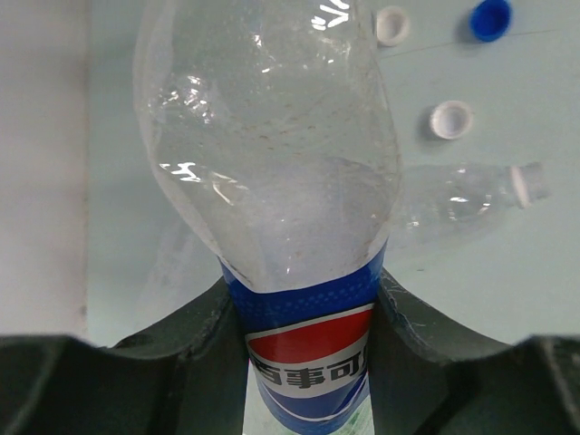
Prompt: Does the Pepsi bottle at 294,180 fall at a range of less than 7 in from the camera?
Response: yes

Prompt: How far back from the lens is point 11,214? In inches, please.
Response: 21.9

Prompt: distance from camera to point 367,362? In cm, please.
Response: 11.3

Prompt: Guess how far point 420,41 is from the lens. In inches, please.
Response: 13.2

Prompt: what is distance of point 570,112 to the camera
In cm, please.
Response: 27.5

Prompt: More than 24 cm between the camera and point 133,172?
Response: yes

